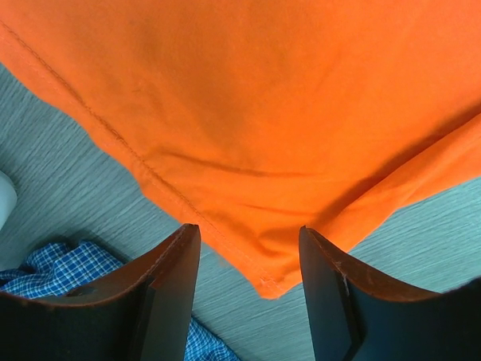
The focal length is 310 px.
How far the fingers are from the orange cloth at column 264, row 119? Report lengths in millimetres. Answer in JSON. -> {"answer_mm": 62}
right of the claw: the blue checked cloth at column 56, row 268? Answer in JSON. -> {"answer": false}
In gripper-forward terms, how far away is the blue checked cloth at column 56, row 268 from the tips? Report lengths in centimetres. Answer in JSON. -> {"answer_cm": 2.0}
